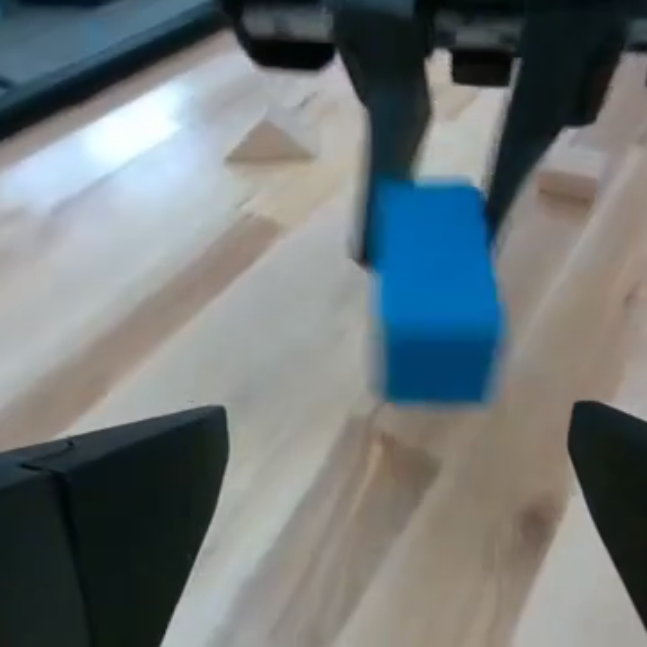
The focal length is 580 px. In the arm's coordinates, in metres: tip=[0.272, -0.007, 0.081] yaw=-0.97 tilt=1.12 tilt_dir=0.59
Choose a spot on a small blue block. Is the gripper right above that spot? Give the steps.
Small blue block: pixel (439, 304)
Going straight down, the gripper lands at: (374, 611)
Offset right in the picture ≈ 0.012 m
Offset up in the picture ≈ 0.033 m
Picture right, in the arm's axes = (cos(yaw), sin(yaw)) = (cos(-0.97), sin(-0.97)) = (0.565, -0.825)
Picture up, in the arm's axes = (-sin(yaw), cos(yaw)) = (0.825, 0.565)
Move = offset right × picture right + offset up × picture up = 0.012 × (0.565, -0.825) + 0.033 × (0.825, 0.565) = (0.034, 0.009) m
Target = tip + move = (0.272, -0.007) + (0.034, 0.009) = (0.306, 0.002) m
Distance to move = √(0.034² + 0.009²) = 0.035 m
Lined up (within 0.02 m)? 0.035 ≥ 0.02, so no
